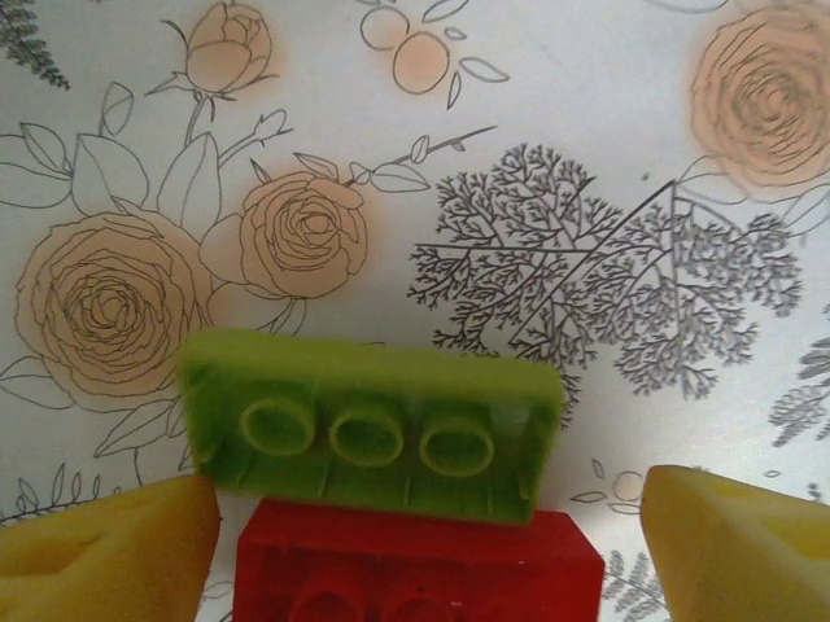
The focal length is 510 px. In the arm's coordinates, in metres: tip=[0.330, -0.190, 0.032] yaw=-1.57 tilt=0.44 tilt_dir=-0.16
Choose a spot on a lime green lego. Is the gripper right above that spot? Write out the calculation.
Lime green lego: at (431, 433)
Going straight down, the gripper lands at: (429, 496)
Error right in the picture ≈ 0.000 m
Error up in the picture ≈ 0.014 m
Picture right, in the arm's axes = (cos(yaw), sin(yaw)) = (cos(-1.57), sin(-1.57)) = (0.001, -1.000)
Picture up, in the arm's axes = (-sin(yaw), cos(yaw)) = (1.000, 0.001)
Move = error right * picture right + error up * picture up = 0.000 * (0.001, -1.000) + 0.014 * (1.000, 0.001) = (0.014, 0.000) m
New position = tip + move = (0.330, -0.190) + (0.014, 0.000) = (0.344, -0.190) m
Distance to move = sqrt(0.014^2 + 0.000^2) = 0.014 m
Lined up (within 0.02 m)? 0.014 < 0.02, so yes
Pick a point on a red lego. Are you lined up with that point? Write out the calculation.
Red lego: at (313, 564)
Going straight down, the gripper lands at: (429, 496)
Error right in the picture ≈ -0.020 m
Error up in the picture ≈ -0.009 m
Picture right, in the arm's axes = (cos(yaw), sin(yaw)) = (cos(-1.57), sin(-1.57)) = (0.001, -1.000)
Picture up, in the arm's axes = (-sin(yaw), cos(yaw)) = (1.000, 0.001)
Move = error right * picture right + error up * picture up = -0.020 * (0.001, -1.000) + (-0.009) * (1.000, 0.001) = (-0.009, 0.020) m
New position = tip + move = (0.330, -0.190) + (-0.009, 0.020) = (0.321, -0.170) m
Distance to move = sqrt((-0.009)^2 + 0.020^2) = 0.022 m
Lined up (within 0.02 m)? 0.022 >= 0.02, so no
